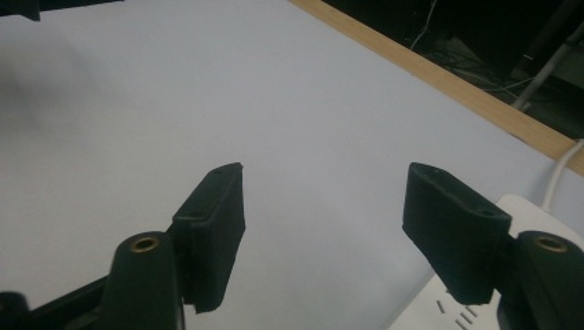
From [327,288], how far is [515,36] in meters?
1.93

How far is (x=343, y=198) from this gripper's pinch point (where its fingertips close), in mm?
161

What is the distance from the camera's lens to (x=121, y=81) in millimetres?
346

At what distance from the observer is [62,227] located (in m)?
0.23

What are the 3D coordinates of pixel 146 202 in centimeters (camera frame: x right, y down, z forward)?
(-12.0, 3.2, 24.7)

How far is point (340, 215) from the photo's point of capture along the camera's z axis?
0.26 meters

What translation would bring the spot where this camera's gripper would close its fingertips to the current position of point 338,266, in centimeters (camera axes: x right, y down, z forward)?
(2.6, 7.0, 11.4)

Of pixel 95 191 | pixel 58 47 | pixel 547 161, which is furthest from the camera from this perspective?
pixel 58 47

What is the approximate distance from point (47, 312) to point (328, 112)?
314 millimetres

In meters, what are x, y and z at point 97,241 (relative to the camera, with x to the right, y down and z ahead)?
(-0.145, 0.057, 0.222)

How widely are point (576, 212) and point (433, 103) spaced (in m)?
0.18

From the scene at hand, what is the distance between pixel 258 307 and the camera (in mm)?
203

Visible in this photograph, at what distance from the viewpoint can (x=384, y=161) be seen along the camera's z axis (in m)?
0.30

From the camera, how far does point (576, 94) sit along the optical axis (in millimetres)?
1660

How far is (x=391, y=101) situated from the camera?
1.208 feet

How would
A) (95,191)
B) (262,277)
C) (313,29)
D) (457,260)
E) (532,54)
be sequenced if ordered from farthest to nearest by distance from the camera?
(532,54)
(313,29)
(95,191)
(262,277)
(457,260)

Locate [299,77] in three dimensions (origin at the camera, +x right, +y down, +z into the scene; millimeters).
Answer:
(10, -112, 385)

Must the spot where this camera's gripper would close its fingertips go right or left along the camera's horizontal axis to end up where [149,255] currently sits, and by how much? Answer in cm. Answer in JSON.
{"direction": "left", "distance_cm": 3.8}

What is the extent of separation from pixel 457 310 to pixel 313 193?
13.5cm

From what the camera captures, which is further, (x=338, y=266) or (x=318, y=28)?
(x=318, y=28)

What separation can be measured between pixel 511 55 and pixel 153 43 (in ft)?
6.19

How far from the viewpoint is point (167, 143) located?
0.957 ft

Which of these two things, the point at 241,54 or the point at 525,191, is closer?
the point at 525,191

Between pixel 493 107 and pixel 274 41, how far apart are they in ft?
1.06

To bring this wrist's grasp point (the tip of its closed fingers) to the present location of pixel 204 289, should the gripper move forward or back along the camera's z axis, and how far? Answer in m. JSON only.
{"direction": "back", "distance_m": 0.041}

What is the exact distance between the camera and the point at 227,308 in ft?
0.66

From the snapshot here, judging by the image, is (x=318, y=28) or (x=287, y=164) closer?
(x=287, y=164)
